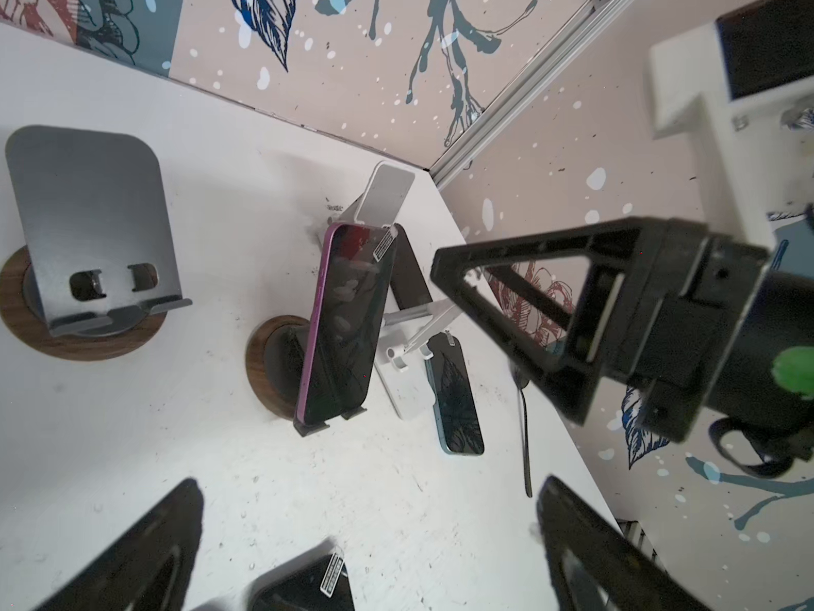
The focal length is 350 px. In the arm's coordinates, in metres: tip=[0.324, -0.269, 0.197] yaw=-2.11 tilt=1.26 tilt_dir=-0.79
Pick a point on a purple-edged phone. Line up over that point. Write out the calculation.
Purple-edged phone: pixel (358, 253)
Going straight down, the gripper lands at: (174, 562)
Gap right in the image ≈ 0.038 m
Gap up in the image ≈ 0.163 m
Image right, in the arm's axes = (cos(yaw), sin(yaw)) = (cos(-2.11), sin(-2.11)) = (-0.513, -0.858)
Image up, in the arm's axes = (-sin(yaw), cos(yaw)) = (0.858, -0.513)
Move = gap right × image right + gap up × image up = 0.038 × (-0.513, -0.858) + 0.163 × (0.858, -0.513) = (0.120, -0.116) m
New position = tip + move = (0.324, -0.269) + (0.120, -0.116) = (0.444, -0.385) m
Distance to move = √(0.120² + (-0.116)²) = 0.167 m
Lined up to begin with (within 0.02 m)? 0.167 ≥ 0.02, so no
